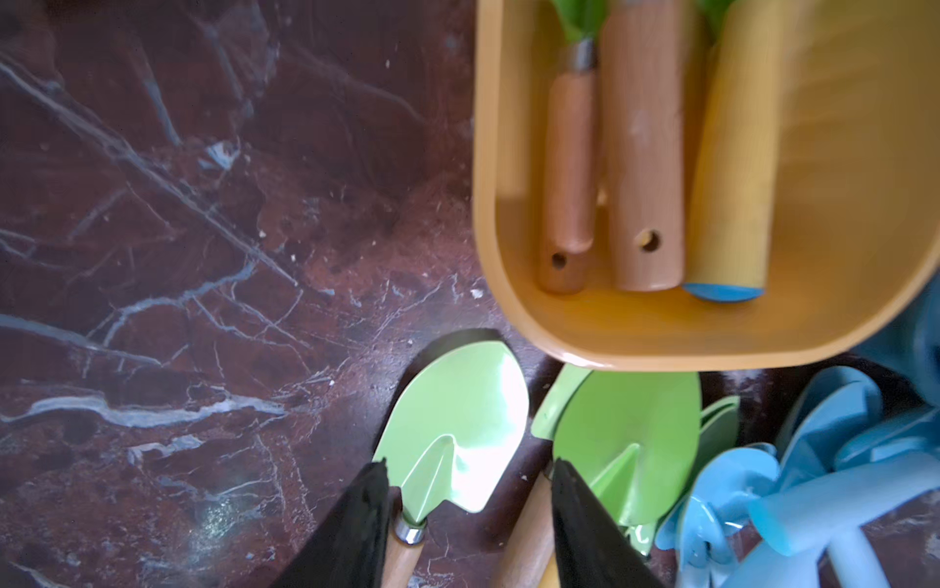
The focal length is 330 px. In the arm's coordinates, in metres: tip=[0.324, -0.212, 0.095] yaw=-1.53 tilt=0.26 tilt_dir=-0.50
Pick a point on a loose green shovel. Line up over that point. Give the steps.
Loose green shovel: pixel (458, 423)
Where the gripper would land: (448, 360)
Offset right in the image ≈ 0.005 m
Offset up in the image ≈ -0.034 m
Image right, in the arm's axes = (cos(yaw), sin(yaw)) = (cos(-1.53), sin(-1.53)) = (0.041, -0.999)
Image up, in the arm's axes = (-sin(yaw), cos(yaw)) = (0.999, 0.041)
Move = offset right × image right + offset up × image up = 0.005 × (0.041, -0.999) + (-0.034) × (0.999, 0.041) = (-0.034, -0.006) m
New position = tip + move = (0.324, -0.212) + (-0.034, -0.006) = (0.290, -0.218) m
Length of the move = √((-0.034)² + (-0.006)²) = 0.035 m
Lined up already (within 0.02 m)? 0.035 ≥ 0.02, so no
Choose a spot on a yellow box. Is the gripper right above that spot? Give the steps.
Yellow box: pixel (486, 152)
Where the gripper would land: (448, 360)
Offset right in the image ≈ 0.007 m
Offset up in the image ≈ 0.085 m
Image right, in the arm's axes = (cos(yaw), sin(yaw)) = (cos(-1.53), sin(-1.53)) = (0.041, -0.999)
Image up, in the arm's axes = (-sin(yaw), cos(yaw)) = (0.999, 0.041)
Move = offset right × image right + offset up × image up = 0.007 × (0.041, -0.999) + 0.085 × (0.999, 0.041) = (0.085, -0.004) m
New position = tip + move = (0.324, -0.212) + (0.085, -0.004) = (0.409, -0.216) m
Length of the move = √(0.085² + (-0.004)²) = 0.085 m
Lined up (within 0.02 m)? 0.085 ≥ 0.02, so no
